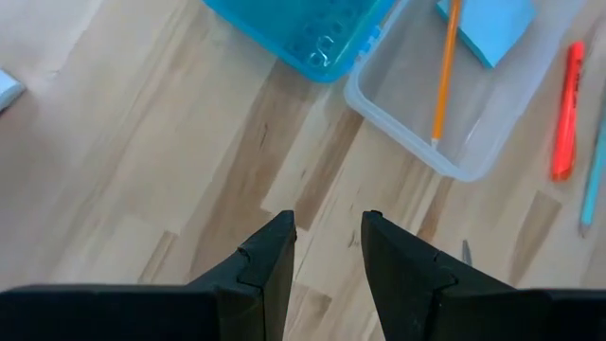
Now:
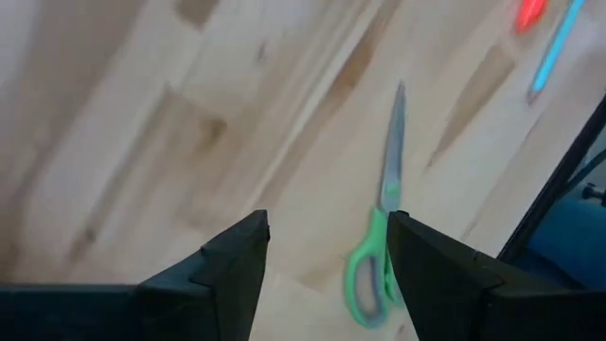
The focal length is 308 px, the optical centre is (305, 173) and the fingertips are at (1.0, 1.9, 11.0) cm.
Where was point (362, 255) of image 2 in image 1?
out of view
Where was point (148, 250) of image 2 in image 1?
out of view
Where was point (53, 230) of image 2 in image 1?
out of view
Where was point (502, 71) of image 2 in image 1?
[551, 210]
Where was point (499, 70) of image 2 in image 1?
[549, 209]
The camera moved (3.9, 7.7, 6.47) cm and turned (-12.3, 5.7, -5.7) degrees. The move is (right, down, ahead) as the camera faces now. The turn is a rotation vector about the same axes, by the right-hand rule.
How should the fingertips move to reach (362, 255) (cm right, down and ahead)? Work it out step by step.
In image 1: out of view, so can't triangulate
Estimated depth ≈ 24.7 cm
Right of the camera = (x - centre x) · depth / focal length = (362 - 305) · 24.7 / 308 = 4.6 cm
Down from the camera = (y - centre y) · depth / focal length = (255 - 173) · 24.7 / 308 = 6.6 cm
Offset = (right, down, depth) - fingertips = (4.6, 6.6, 24.7) - (1.0, 1.9, 11.0) = (3.6, 4.7, 13.7) cm
Between the fingers? no
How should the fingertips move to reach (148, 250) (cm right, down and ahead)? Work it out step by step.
In image 1: out of view, so can't triangulate
Estimated depth ≈ 20.3 cm
Right of the camera ≈ -10.5 cm
Down from the camera ≈ 5.1 cm
Offset = (right, down, depth) - fingertips = (-10.5, 5.1, 20.3) - (1.0, 1.9, 11.0) = (-11.5, 3.2, 9.3) cm
Between the fingers? no
